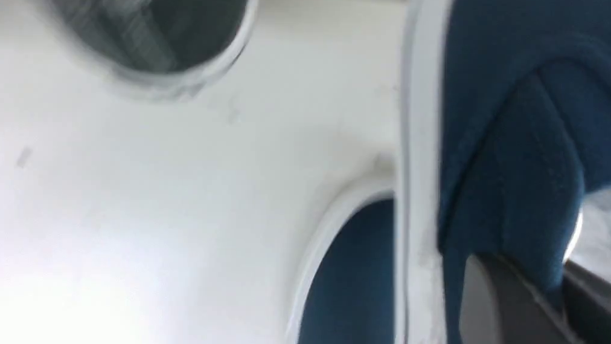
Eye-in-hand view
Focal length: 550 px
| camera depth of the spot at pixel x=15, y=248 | 10.5 inches |
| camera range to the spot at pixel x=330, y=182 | 10.9 inches |
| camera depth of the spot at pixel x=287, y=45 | 10.9 inches |
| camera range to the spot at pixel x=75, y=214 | 10.5 inches |
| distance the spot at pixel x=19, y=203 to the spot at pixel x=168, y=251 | 3.0 inches |
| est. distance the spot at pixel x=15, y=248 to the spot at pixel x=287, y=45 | 6.6 inches |
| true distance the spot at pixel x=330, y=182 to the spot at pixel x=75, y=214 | 5.0 inches |
